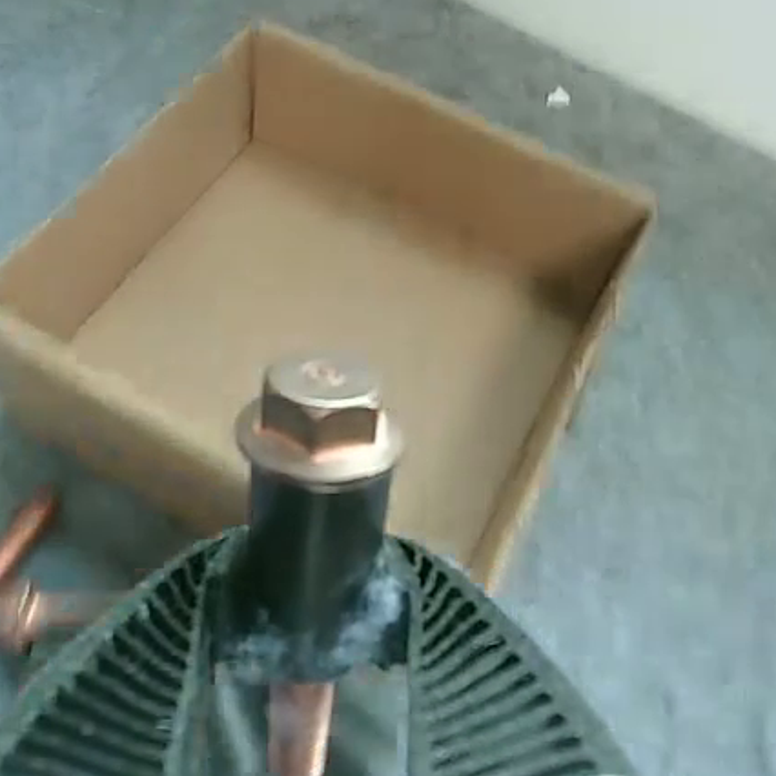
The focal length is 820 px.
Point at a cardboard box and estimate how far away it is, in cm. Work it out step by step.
Pixel: (102, 203)
Edge pixels: (193, 526), (396, 79)
Size in pixels = sqrt((396 - 193)**2 + (526 - 79)**2) = 491 px
Actual size ~ 15.8 cm
Distance = focal length * actual size / size in pixels = 820 * 15.8 / 491 = 26.4 cm
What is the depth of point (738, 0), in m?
0.328
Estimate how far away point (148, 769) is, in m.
0.080
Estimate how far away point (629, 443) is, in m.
0.276
